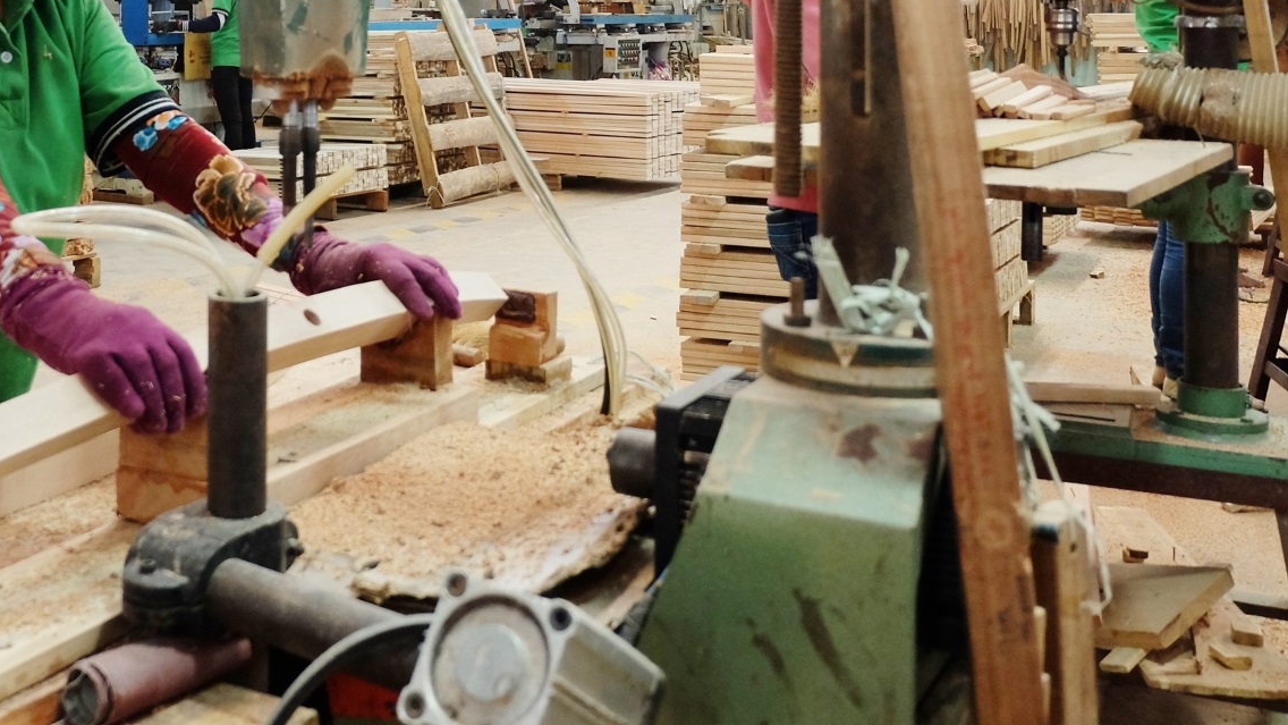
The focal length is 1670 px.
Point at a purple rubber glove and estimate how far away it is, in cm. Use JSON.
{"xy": [104, 348], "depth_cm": 161.3}
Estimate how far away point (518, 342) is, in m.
2.162
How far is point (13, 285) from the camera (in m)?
1.683
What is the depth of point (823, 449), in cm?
138.0
